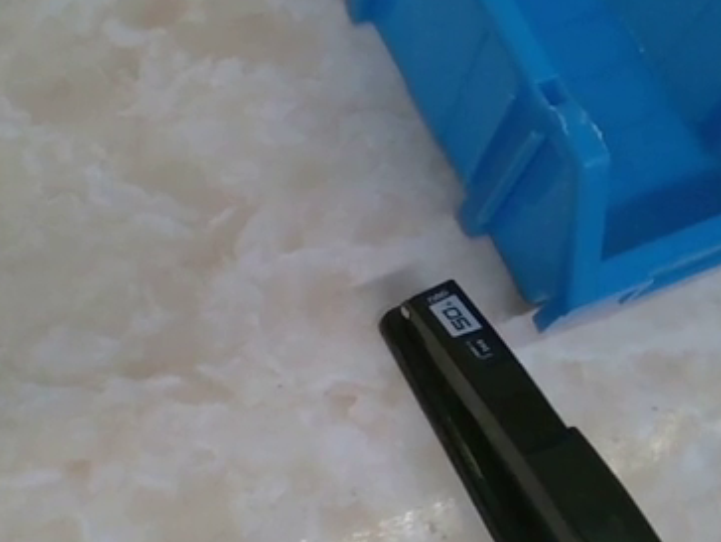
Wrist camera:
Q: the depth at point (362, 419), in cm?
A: Approximately 35.7 cm
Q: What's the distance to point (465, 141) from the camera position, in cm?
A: Approximately 38.0 cm
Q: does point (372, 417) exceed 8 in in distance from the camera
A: Yes
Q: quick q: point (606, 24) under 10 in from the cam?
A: No
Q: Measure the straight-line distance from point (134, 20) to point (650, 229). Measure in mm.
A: Approximately 291 mm
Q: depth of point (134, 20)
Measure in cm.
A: Approximately 42.3 cm
